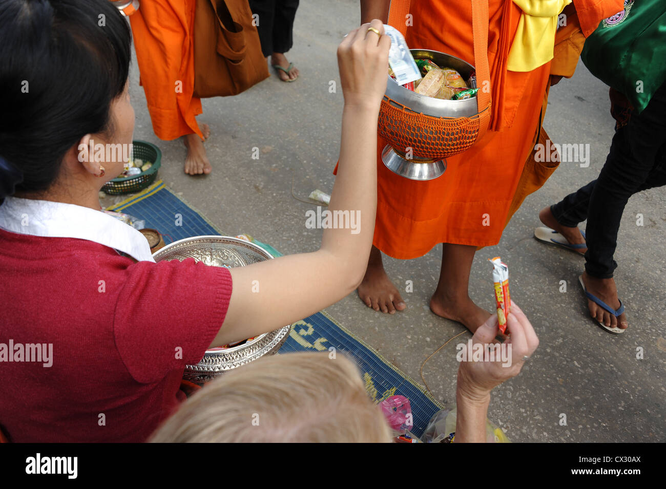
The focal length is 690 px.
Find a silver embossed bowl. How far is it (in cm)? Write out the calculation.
Location: (230, 260)
Edges: (210, 236), (237, 365)
Apparent size = √((237 − 210)² + (365 − 236)²) = 132 px
True size ≈ 25.0 cm
Depth = focal length × true size / apparent size = 690 × 25.0 / 132 = 130.7 cm
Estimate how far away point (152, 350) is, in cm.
87.7
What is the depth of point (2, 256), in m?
0.89
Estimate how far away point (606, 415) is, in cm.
158.5
